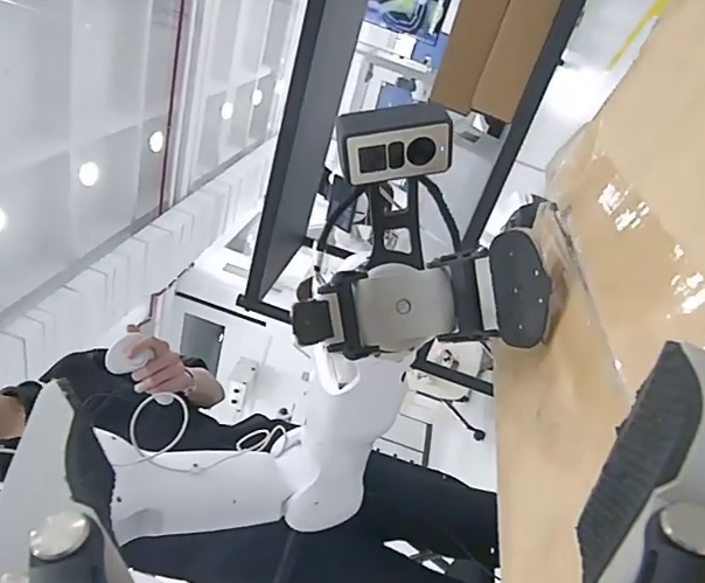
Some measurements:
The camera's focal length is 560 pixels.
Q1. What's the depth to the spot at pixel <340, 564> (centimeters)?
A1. 80.0 centimeters.

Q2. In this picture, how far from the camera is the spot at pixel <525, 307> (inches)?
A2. 10.8 inches.

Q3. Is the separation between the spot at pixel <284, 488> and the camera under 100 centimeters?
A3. Yes.

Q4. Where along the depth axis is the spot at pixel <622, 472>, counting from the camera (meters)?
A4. 0.083 meters.

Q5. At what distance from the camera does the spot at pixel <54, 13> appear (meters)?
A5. 3.764 meters.

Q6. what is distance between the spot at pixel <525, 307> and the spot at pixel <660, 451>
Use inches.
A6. 7.9 inches.

